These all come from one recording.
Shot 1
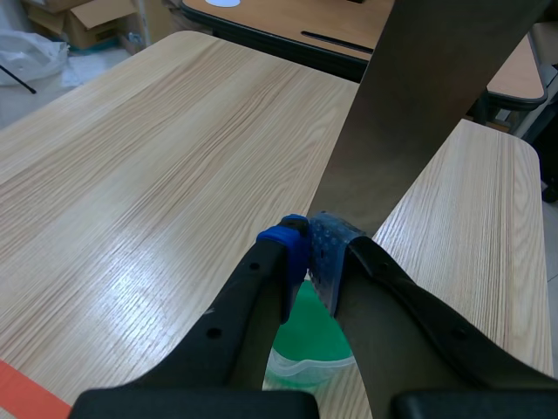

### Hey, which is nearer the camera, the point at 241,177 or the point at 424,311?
The nearer one is the point at 424,311.

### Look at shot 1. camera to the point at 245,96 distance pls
It's about 18.9 inches away.

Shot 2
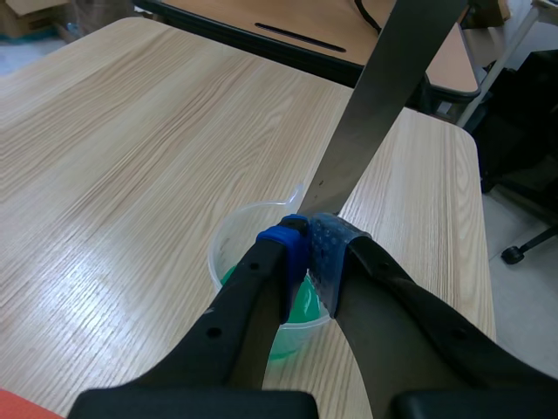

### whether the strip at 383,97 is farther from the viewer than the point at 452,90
nope

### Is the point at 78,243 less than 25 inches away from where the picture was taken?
yep

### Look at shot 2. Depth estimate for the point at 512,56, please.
Maybe 53.3 inches.

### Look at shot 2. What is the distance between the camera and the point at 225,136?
Maybe 16.2 inches.

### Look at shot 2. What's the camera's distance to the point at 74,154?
The camera is 13.9 inches from the point at 74,154.

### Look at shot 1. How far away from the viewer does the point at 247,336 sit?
I'd say 2.8 inches.

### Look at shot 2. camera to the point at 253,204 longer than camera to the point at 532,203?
nope

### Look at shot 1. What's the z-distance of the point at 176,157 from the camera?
The depth is 15.4 inches.

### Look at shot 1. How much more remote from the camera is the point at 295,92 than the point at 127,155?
Estimated 4.5 inches.

